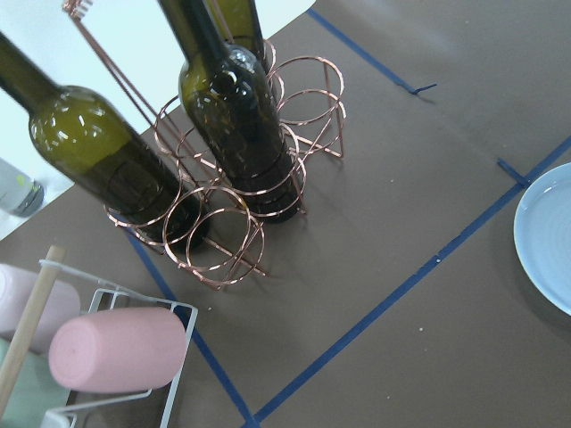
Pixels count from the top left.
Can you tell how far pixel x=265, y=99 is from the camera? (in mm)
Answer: Around 339 mm.
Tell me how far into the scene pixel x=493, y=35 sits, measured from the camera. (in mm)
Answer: Around 561 mm.
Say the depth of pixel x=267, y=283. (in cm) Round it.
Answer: Around 49 cm.
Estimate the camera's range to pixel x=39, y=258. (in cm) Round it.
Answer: Around 56 cm.
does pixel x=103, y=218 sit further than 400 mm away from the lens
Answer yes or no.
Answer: Yes.
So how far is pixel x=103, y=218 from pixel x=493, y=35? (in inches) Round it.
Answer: Around 23 in.
